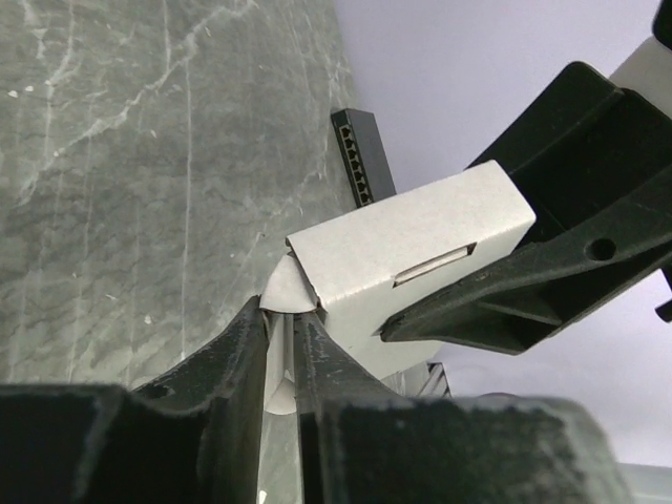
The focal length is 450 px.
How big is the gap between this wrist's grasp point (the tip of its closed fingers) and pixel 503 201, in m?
0.080

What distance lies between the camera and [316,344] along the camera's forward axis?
102 millimetres

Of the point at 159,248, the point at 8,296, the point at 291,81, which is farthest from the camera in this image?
the point at 291,81

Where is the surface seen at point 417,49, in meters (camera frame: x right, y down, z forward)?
(0.125, -0.313, 0.711)

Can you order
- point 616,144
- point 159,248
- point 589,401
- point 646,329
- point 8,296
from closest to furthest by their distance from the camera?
point 616,144, point 8,296, point 159,248, point 646,329, point 589,401

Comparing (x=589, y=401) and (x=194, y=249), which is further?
(x=589, y=401)

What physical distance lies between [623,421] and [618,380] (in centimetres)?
6.1

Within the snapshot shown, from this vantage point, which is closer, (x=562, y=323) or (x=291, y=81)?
(x=562, y=323)

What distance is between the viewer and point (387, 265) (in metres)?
0.138

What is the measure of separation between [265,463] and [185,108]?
0.918 ft

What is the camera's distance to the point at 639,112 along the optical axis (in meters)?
0.177

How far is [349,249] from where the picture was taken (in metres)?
0.139

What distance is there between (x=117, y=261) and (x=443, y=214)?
0.202 meters

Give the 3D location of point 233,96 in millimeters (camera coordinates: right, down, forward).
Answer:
(-94, -142, 407)

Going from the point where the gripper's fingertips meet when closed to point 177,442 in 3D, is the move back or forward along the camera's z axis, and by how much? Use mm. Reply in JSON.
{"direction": "back", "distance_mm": 104}

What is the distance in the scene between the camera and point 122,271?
264 millimetres

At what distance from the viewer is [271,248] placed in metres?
0.409

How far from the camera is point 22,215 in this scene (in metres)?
0.219

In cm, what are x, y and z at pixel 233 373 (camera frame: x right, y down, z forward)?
(-1.9, 2.3, 8.4)

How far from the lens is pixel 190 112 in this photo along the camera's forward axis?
350mm

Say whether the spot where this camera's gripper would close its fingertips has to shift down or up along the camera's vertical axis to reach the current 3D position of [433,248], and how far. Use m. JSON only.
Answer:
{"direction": "up", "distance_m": 0.019}

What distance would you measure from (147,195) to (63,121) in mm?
66

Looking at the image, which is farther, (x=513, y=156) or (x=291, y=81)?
(x=291, y=81)

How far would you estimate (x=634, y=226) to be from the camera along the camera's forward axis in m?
0.161

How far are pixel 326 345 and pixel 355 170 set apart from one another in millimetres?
508

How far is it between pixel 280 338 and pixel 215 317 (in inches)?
7.68

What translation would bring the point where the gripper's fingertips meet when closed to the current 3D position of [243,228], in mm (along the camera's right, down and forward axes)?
(-62, -38, 229)
